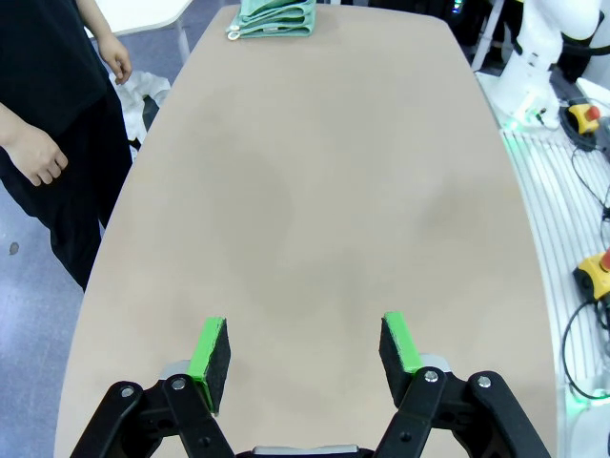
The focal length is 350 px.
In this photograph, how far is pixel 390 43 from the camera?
0.657 meters

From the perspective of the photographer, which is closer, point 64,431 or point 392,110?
point 64,431

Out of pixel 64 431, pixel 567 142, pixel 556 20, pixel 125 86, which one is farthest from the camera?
pixel 125 86

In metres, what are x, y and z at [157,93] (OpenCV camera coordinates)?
(-0.601, -0.587, 1.261)

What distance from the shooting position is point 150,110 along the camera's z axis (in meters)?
1.254

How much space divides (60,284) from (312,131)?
144.1 cm

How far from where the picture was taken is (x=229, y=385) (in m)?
0.332

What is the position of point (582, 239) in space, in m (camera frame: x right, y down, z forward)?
(0.608, 0.010, 0.579)

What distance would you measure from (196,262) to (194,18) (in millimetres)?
2980

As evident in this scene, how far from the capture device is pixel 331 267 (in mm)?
400

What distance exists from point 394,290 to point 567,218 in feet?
1.754

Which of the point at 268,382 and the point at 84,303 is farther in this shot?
the point at 84,303

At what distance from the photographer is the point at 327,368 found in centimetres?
34.2

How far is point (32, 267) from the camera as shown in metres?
1.351

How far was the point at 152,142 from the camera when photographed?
50.6 cm

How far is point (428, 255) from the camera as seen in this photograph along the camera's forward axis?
0.407 meters

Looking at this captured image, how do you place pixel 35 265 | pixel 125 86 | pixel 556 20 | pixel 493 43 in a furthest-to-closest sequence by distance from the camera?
pixel 493 43 → pixel 35 265 → pixel 125 86 → pixel 556 20

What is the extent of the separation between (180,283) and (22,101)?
0.448m

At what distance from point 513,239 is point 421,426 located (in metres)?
0.433

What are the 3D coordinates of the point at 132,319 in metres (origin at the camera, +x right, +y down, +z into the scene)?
(-0.201, 0.098, 0.364)

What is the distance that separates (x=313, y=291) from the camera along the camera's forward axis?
15.15 inches

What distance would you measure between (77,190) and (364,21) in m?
0.770

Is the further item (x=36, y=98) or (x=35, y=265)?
(x=35, y=265)
